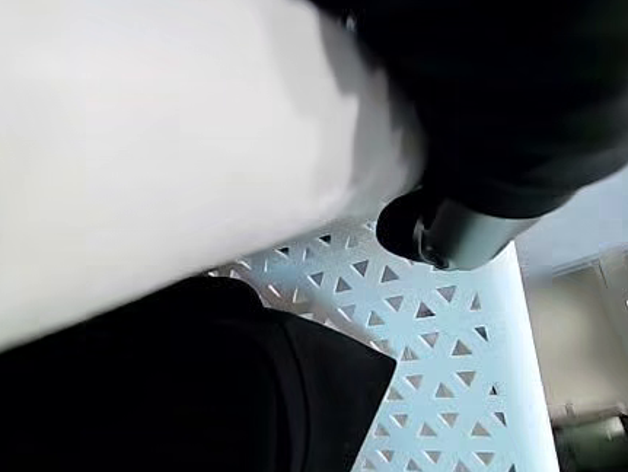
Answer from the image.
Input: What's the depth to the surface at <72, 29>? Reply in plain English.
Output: Approximately 0.048 m.
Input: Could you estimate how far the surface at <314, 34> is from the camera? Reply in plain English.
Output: 0.064 m or so.
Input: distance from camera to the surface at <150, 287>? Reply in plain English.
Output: About 0.070 m.
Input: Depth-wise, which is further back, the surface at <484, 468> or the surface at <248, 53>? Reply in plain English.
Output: I think the surface at <484, 468>.
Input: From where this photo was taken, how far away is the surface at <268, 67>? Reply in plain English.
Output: Close to 0.063 m.
